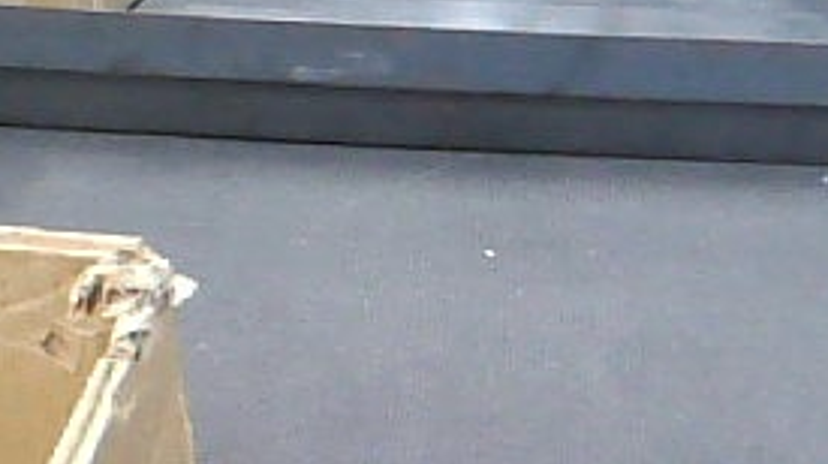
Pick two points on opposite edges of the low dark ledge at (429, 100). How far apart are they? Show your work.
True size ≈ 7.2 cm
Opposite edges: (427, 150), (432, 32)
Apparent size = sqrt((432 - 427)^2 + (150 - 32)^2) = 118 px
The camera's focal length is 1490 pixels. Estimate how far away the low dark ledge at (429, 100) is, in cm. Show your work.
Depth = focal length * true size / apparent size = 1490 * 7.2 / 118 = 90.9 cm
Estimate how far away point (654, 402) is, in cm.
70.0
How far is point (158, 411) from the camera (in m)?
0.43
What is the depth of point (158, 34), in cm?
87.6
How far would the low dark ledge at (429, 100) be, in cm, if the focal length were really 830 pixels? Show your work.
Depth = focal length * true size / apparent size = 830 * 7.2 / 118 = 50.6 cm
